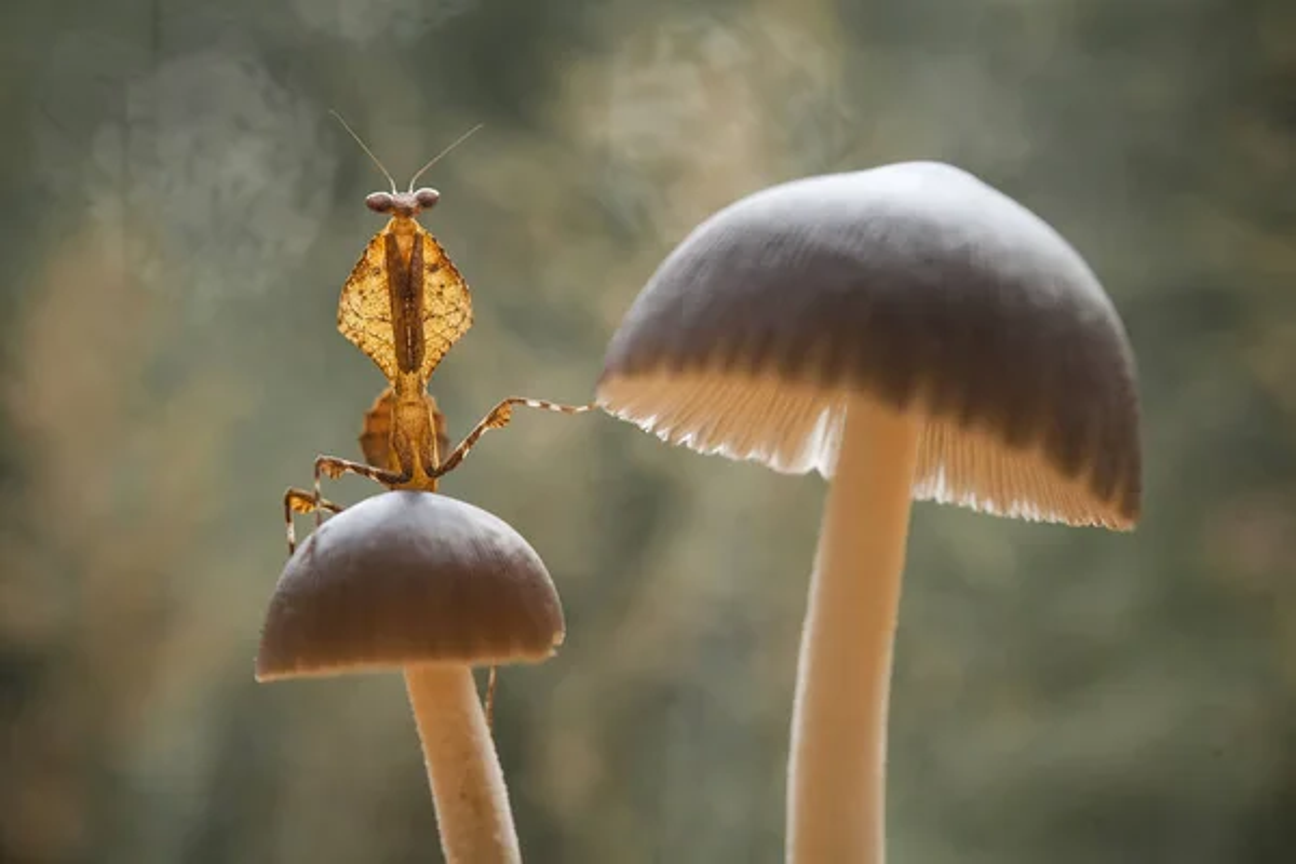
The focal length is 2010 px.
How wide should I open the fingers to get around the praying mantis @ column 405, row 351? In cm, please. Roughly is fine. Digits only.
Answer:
2
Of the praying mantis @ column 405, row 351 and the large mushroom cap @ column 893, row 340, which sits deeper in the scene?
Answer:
praying mantis
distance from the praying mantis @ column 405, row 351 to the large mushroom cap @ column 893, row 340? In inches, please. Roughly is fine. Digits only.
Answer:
2
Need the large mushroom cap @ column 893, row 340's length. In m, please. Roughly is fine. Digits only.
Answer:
0.03
